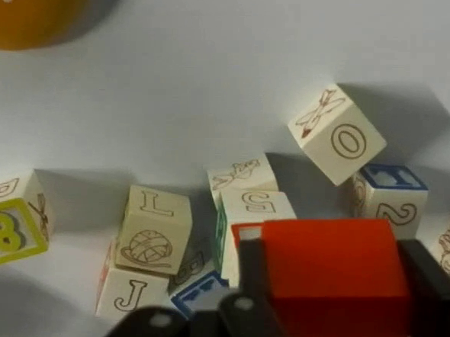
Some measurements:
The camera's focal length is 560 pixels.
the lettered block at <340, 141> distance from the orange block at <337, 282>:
0.12 meters.
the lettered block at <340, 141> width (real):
0.04 meters.
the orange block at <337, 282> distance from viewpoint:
0.15 meters.
